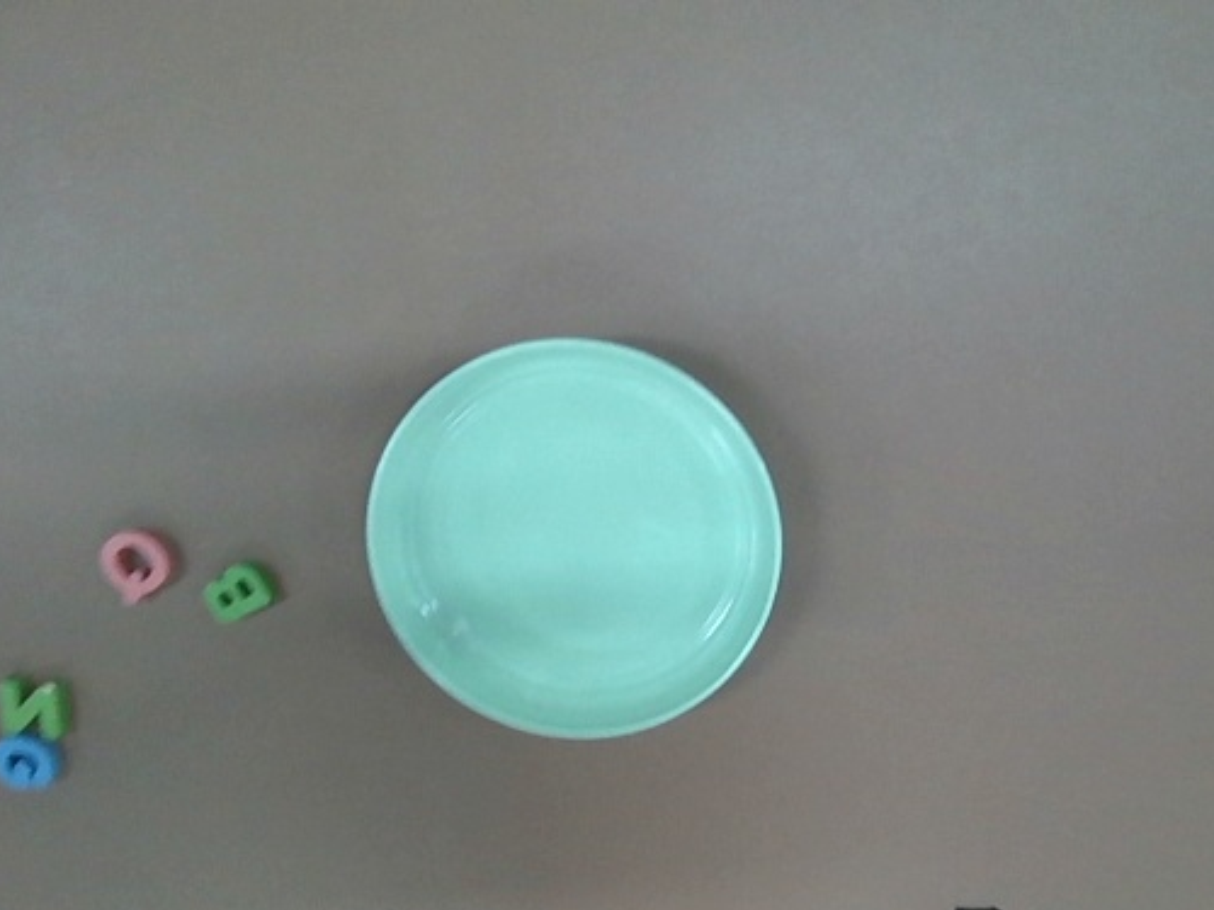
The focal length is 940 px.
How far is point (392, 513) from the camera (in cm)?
45.0
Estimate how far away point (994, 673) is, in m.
0.503
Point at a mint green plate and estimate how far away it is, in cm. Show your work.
Pixel: (574, 522)
Opposite edges: (367, 538), (780, 538)
Size in the image = 780 - 367 = 413 px
True size ≈ 19.7 cm
Depth = focal length · true size / size in the image = 940 · 19.7 / 413 = 44.8 cm
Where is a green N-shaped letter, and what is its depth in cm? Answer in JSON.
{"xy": [30, 704], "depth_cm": 49.3}
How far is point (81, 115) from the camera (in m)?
0.414
